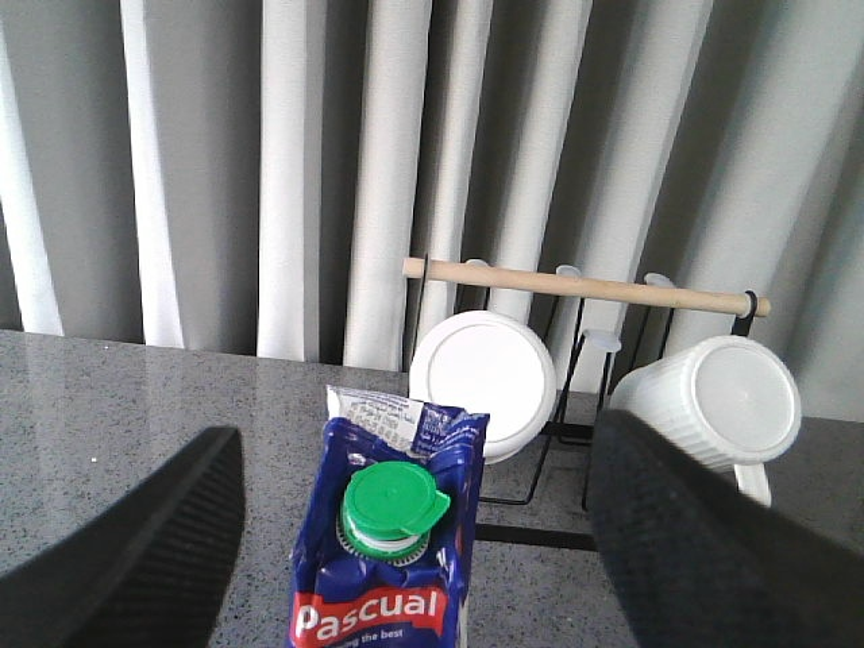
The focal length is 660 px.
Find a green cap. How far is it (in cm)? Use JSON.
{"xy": [394, 502], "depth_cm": 21.8}
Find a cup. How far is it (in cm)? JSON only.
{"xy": [724, 398], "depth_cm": 38.8}
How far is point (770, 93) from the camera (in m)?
0.517
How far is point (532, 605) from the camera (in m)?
0.425
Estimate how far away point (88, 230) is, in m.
0.602
